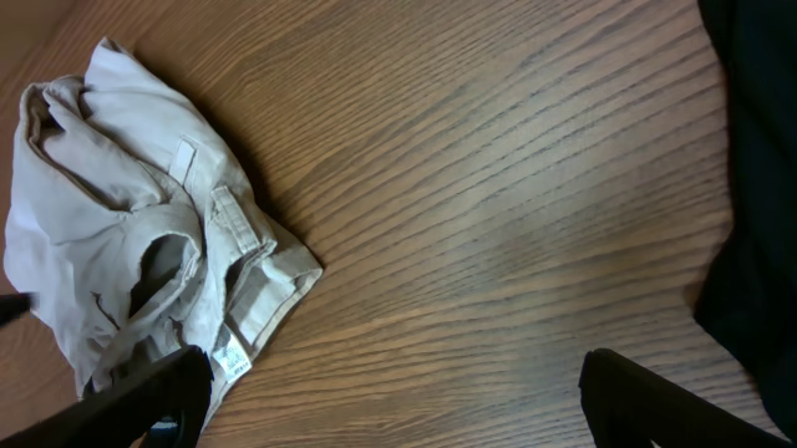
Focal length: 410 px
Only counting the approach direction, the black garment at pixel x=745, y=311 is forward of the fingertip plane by 86 mm.
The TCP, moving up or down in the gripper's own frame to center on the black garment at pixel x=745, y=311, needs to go 47 mm down.
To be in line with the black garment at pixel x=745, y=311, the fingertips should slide 167 mm right.
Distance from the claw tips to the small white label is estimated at 247 mm.
